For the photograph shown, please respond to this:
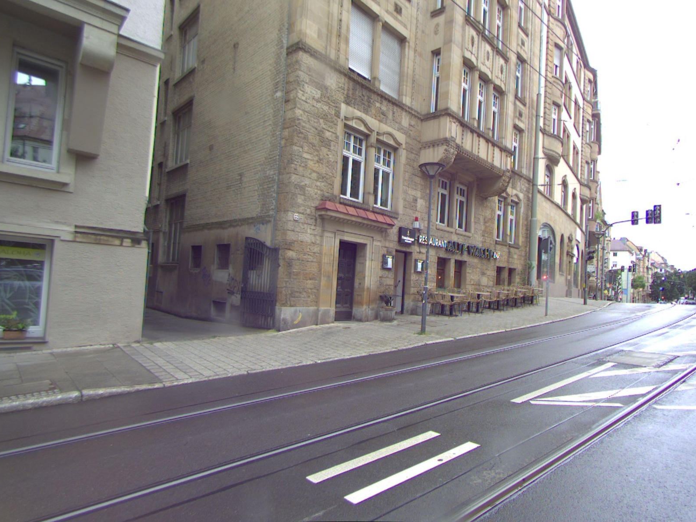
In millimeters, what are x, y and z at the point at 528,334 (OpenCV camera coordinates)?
(4636, 1814, 10927)

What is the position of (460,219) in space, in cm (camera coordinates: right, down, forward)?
(468, -169, 1784)

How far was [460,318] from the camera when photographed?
13.5 meters

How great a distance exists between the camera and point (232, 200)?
12.9 meters

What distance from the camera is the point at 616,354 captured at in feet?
25.7

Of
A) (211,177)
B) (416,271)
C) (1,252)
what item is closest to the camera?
(1,252)

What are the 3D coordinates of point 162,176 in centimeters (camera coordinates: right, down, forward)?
(-753, -331, 1757)

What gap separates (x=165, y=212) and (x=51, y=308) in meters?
10.6

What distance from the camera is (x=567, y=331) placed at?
11.3 m

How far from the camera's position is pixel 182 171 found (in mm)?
16022

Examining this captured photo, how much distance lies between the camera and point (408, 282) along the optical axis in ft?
48.3

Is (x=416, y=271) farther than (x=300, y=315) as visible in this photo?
Yes

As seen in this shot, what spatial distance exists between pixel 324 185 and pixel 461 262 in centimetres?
824

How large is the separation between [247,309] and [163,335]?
2.79 meters

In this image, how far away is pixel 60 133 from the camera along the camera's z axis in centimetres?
768

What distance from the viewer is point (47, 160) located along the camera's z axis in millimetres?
7745

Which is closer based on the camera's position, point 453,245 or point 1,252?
point 1,252

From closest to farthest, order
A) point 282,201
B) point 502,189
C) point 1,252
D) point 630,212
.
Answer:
point 1,252
point 282,201
point 502,189
point 630,212

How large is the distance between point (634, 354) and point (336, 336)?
5903 millimetres

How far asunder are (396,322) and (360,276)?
5.69ft

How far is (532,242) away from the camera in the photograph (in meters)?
21.8

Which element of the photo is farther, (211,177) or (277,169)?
(211,177)

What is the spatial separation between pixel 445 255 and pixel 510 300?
16.8 ft
